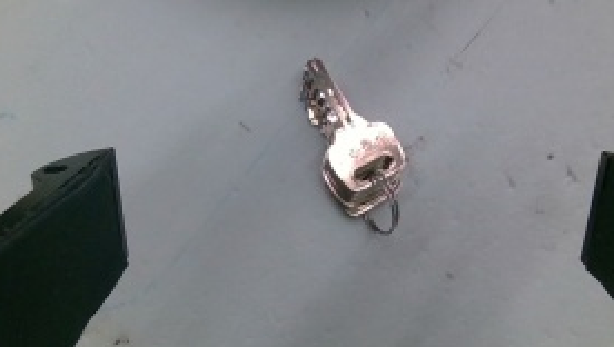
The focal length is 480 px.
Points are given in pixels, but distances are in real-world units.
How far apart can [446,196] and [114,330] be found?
0.400 ft

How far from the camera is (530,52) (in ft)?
0.58

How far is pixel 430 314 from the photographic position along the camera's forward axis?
16.0 cm

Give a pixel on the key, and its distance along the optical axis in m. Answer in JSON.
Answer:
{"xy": [354, 147], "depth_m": 0.164}

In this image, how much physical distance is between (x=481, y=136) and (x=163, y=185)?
116 millimetres

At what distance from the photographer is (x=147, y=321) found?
0.17 meters

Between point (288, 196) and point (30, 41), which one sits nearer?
point (288, 196)

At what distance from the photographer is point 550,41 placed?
0.18m

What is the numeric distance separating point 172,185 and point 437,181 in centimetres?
9.5

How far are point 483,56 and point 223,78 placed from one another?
0.10 meters

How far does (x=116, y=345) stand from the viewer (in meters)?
0.17

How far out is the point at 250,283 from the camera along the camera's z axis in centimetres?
16.7

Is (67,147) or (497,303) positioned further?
(67,147)

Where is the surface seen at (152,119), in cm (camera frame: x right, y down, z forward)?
(-5.9, -2.1, 18.3)

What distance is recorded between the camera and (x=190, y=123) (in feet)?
0.60

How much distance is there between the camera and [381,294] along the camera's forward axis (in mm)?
163

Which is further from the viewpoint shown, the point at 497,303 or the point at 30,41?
the point at 30,41

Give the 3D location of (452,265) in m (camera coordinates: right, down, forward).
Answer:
(0.048, 0.030, 0.163)
